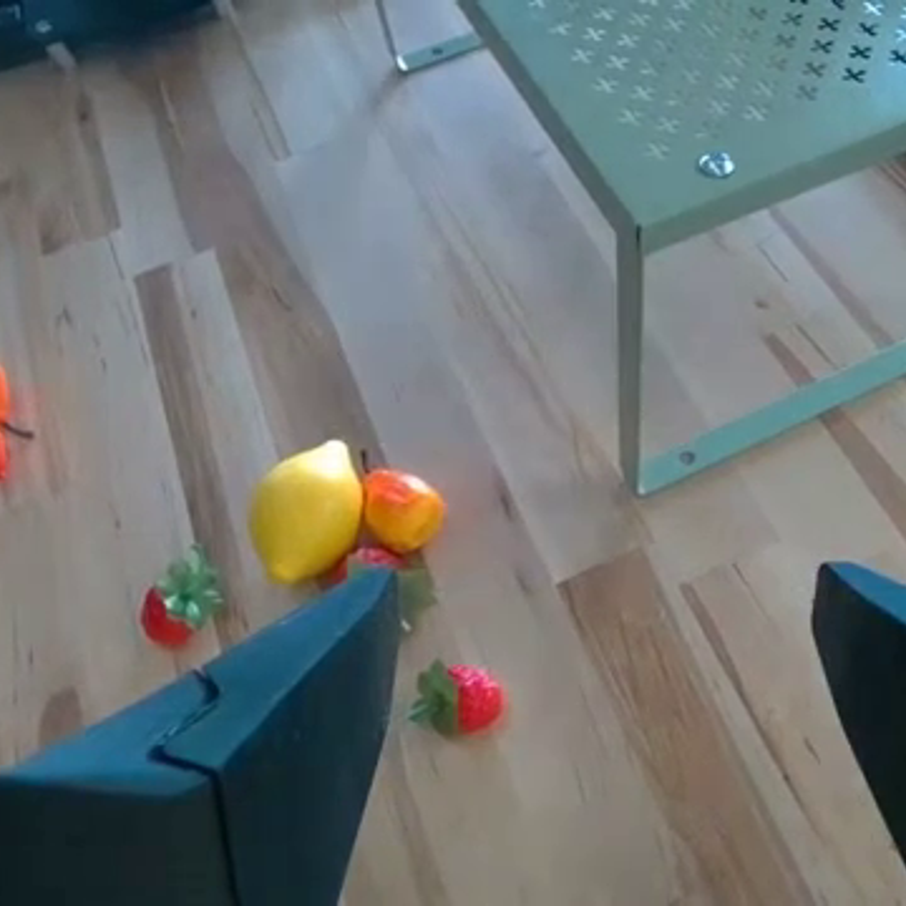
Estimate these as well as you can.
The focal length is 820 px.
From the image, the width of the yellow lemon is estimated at 4 cm.
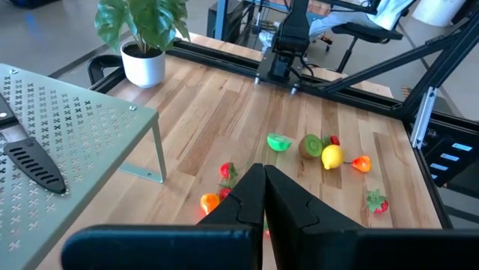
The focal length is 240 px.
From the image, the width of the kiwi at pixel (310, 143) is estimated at 5 cm.
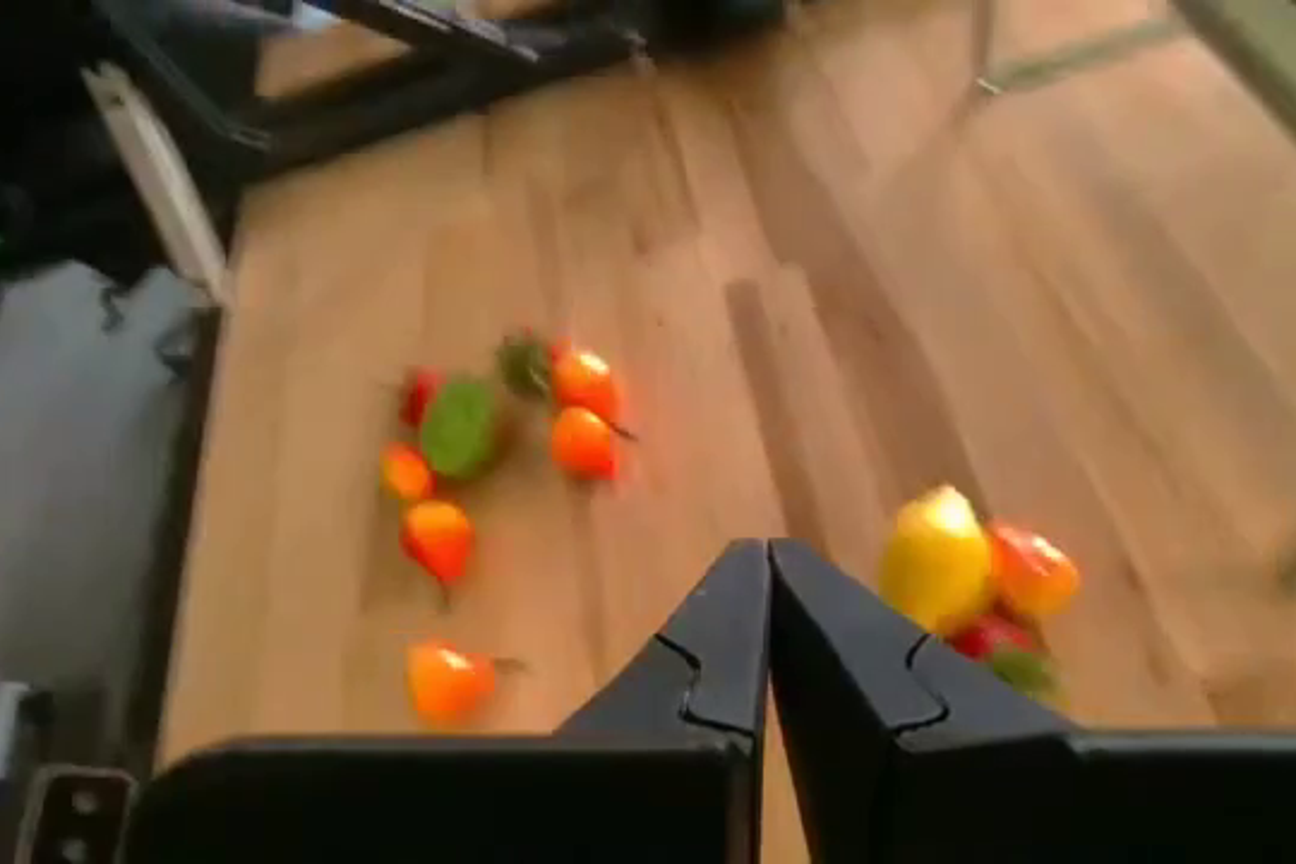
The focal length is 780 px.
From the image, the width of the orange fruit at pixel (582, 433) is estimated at 3 cm.
